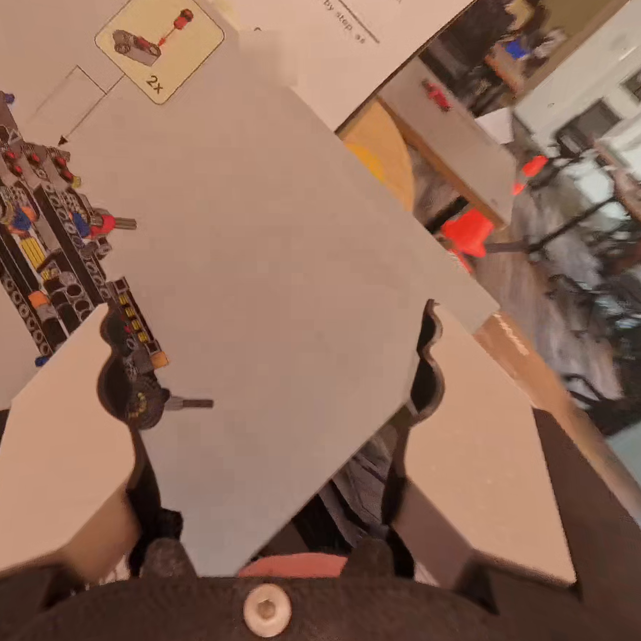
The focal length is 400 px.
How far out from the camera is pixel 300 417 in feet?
0.53

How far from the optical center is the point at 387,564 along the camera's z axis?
58 mm

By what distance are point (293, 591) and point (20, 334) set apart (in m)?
0.14

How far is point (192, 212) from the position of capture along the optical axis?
0.14m

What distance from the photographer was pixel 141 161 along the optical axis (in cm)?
13.8

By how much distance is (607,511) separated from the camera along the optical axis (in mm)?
71

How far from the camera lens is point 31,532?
54 millimetres

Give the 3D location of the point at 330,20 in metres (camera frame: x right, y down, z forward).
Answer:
(0.001, -0.114, 0.159)

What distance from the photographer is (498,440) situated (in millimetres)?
83

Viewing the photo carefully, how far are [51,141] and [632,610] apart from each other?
186 millimetres

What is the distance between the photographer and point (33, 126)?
130 millimetres

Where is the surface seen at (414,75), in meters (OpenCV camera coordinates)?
(0.329, -0.924, 1.611)

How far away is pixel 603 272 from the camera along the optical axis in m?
4.68

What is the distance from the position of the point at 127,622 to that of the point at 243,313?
0.375 ft

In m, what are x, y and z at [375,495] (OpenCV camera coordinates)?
(0.038, 0.137, 0.310)
